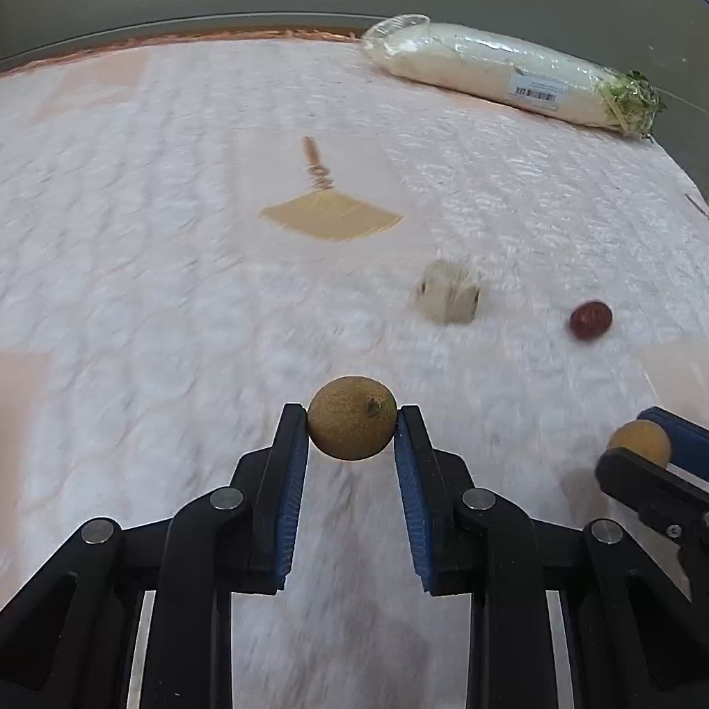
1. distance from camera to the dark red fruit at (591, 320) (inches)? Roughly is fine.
8
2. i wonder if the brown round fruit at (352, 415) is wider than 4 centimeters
No.
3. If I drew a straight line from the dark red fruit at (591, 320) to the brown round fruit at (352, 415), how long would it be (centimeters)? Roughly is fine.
15
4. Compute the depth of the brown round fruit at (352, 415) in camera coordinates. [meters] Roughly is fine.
0.11
